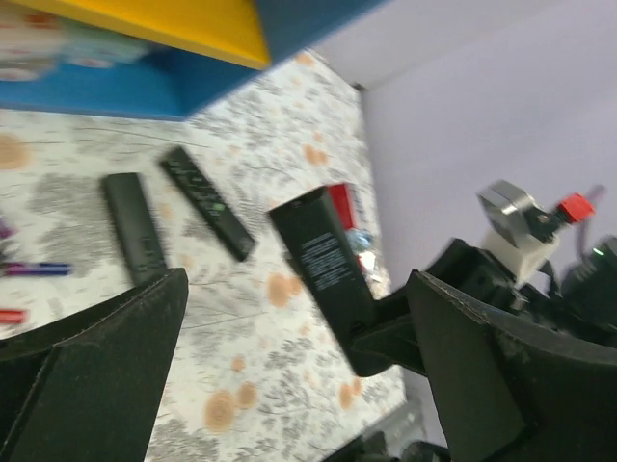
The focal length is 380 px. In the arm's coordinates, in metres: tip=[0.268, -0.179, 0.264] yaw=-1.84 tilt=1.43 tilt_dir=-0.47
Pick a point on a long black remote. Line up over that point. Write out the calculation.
Long black remote: pixel (178, 166)
Spot straight below the gripper: (29, 339)
Gap right in the image ~ 0.082 m
Gap up in the image ~ 0.193 m
Image right, in the arm's axes = (cos(yaw), sin(yaw)) = (cos(-1.84), sin(-1.84)) = (-0.266, -0.964)
Image up, in the arm's axes = (-sin(yaw), cos(yaw)) = (0.964, -0.266)
Move = gap right * image right + gap up * image up = 0.082 * (-0.266, -0.964) + 0.193 * (0.964, -0.266) = (0.164, -0.130) m
Goal = tip + move = (0.268, -0.179) + (0.164, -0.130) = (0.432, -0.309) m
Length of the move = sqrt(0.164**2 + (-0.130)**2) = 0.209 m
Lined up to begin with (within 0.02 m)? 0.209 >= 0.02, so no
